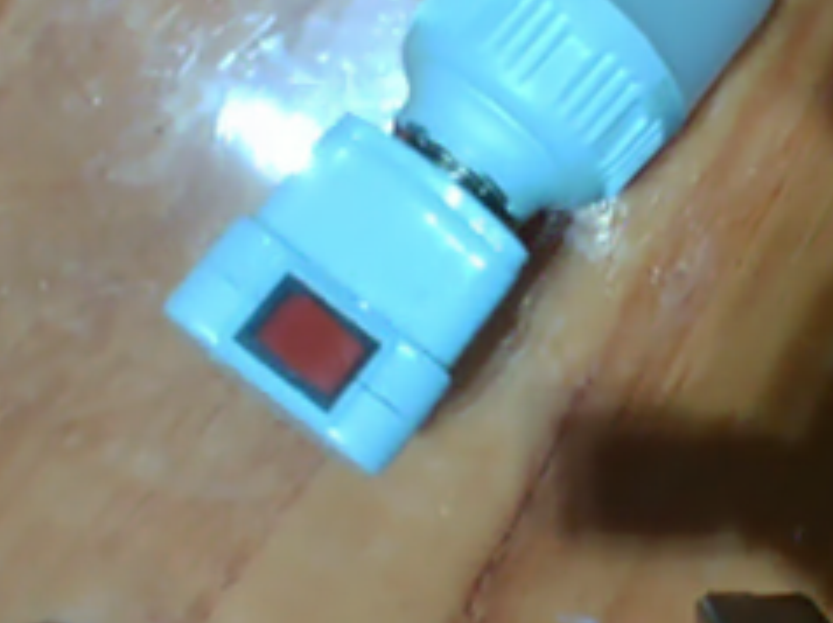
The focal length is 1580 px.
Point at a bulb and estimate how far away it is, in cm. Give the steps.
Location: (600, 1)
Endpoints: (403, 61), (571, 204)
Span in pixels = sqrt((571 - 403)^2 + (204 - 61)^2) = 221 px
Physical span ≈ 3.8 cm
Distance from the camera = focal length * physical span / span in pixels = 1580 * 3.8 / 221 = 27.2 cm
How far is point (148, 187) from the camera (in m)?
0.321
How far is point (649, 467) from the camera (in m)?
0.321
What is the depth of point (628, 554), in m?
0.323
